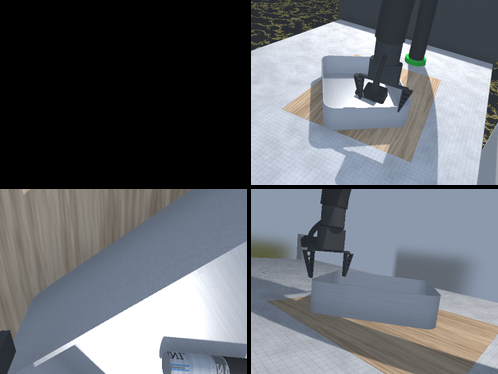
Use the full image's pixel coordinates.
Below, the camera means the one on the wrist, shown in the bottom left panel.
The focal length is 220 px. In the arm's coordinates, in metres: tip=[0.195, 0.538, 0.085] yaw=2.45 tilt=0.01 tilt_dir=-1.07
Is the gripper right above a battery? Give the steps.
Battery: pixel (209, 369)
Going straight down, the gripper lands at: (119, 265)
Offset right in the image ≈ 0.066 m
Offset up in the image ≈ -0.084 m
Image right, in the arm's axes = (cos(yaw), sin(yaw)) = (cos(2.45), sin(2.45)) = (-0.770, 0.638)
Image up, in the arm's axes = (-sin(yaw), cos(yaw)) = (-0.638, -0.770)
Move = offset right × image right + offset up × image up = 0.066 × (-0.770, 0.638) + (-0.084) × (-0.638, -0.770) = (0.003, 0.107) m
New position = tip + move = (0.195, 0.538) + (0.003, 0.107) = (0.198, 0.645) m
Distance to move = √(0.003² + 0.107²) = 0.107 m
Lined up (within 0.02 m)? 0.107 ≥ 0.02, so no
